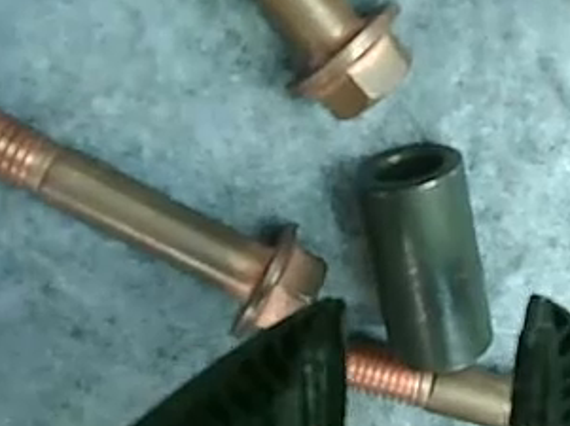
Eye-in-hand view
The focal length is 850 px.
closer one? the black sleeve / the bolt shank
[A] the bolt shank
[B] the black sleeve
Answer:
B
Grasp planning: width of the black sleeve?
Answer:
0.017 m
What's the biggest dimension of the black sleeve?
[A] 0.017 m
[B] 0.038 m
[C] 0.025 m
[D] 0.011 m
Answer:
B
